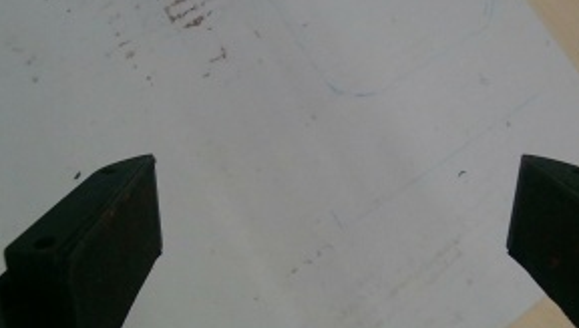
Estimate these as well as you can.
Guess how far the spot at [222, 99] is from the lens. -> The depth is 32.0 centimeters.
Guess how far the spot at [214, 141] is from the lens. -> The depth is 31.3 centimeters.
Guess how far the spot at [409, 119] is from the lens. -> The depth is 33.8 centimeters.
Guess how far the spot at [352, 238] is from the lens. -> The depth is 31.2 centimeters.
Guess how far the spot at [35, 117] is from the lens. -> The depth is 30.0 centimeters.
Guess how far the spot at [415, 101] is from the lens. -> The depth is 34.2 centimeters.
